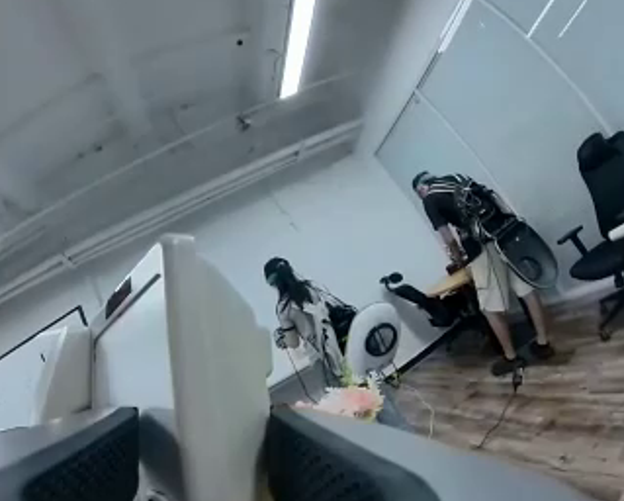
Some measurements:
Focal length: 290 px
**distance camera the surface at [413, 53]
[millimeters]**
Somewhere near 2906 millimeters.

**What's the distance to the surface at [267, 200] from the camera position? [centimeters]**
It's 388.7 centimeters away.

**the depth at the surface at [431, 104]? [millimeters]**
Estimated at 3093 millimeters.

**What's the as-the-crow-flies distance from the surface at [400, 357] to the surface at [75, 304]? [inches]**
Close to 160.1 inches.

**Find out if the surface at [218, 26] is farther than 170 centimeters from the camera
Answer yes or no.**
Yes.

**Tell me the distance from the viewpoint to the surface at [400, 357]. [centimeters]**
Close to 363.3 centimeters.

